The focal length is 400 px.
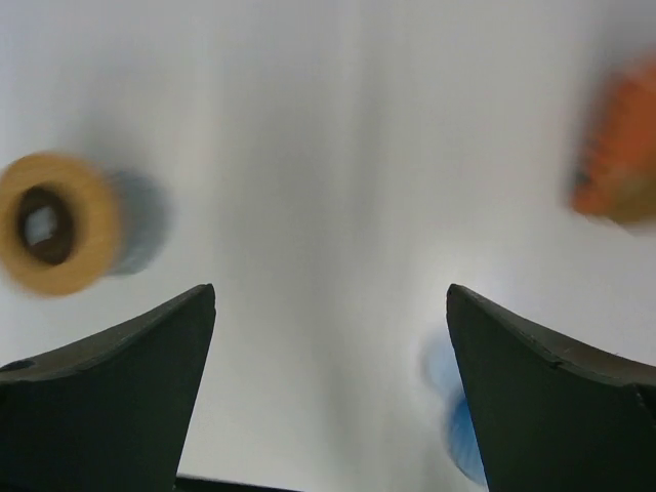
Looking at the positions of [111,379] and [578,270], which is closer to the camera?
[111,379]

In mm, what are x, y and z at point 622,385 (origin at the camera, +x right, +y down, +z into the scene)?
(43, 21, 59)

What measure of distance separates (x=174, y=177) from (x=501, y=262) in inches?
13.39

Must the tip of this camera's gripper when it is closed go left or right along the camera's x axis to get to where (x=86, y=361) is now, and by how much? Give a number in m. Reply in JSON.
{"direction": "left", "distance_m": 0.048}

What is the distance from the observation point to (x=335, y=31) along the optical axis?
0.389m

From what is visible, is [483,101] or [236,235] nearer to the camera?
[483,101]

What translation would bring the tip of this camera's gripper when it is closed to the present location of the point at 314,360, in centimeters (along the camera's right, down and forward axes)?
(-1.7, 9.6, 25.3)

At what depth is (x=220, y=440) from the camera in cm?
42.2

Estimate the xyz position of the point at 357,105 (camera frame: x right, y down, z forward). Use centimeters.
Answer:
(2.4, -14.0, 39.1)

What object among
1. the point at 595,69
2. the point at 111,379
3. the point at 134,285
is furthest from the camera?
the point at 134,285

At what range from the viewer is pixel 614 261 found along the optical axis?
1.178 feet

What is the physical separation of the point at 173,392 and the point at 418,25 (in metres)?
0.386

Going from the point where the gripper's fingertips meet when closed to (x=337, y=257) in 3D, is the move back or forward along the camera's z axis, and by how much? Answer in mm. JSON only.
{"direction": "forward", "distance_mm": 246}

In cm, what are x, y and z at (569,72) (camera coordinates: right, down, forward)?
(21.4, -15.9, 35.8)

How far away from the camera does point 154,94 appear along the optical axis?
424mm

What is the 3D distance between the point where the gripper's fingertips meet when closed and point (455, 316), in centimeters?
4.6

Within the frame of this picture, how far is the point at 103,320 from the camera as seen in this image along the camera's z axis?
0.438m

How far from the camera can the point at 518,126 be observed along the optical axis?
368 millimetres

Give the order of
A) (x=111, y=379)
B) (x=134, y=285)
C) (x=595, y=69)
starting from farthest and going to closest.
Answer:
(x=134, y=285) > (x=595, y=69) > (x=111, y=379)

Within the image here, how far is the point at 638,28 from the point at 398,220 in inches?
10.47

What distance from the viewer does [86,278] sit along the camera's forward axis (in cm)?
32.6

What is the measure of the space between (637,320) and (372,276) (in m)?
0.241

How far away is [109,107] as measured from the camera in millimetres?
433

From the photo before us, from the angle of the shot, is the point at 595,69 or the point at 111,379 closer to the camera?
the point at 111,379

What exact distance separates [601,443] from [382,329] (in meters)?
0.331

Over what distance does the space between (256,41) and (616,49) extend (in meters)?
0.334

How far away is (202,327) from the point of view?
137 mm
